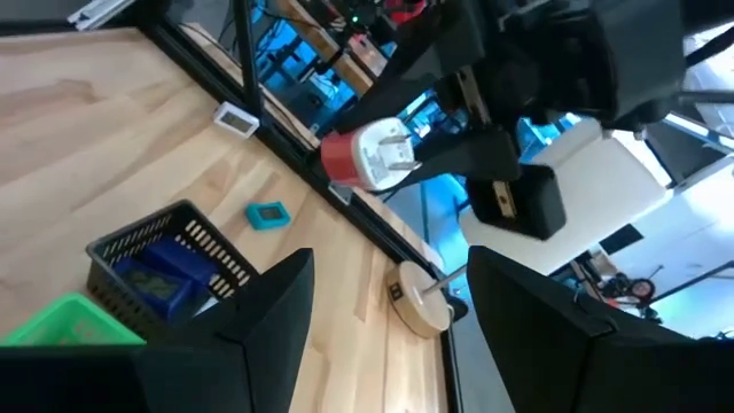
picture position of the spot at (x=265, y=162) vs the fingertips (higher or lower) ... higher
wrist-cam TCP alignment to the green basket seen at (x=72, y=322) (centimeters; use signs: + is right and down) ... [-20.3, +10.3]
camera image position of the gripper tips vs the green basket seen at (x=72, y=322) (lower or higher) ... higher
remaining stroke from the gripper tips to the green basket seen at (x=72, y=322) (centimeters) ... 10.4
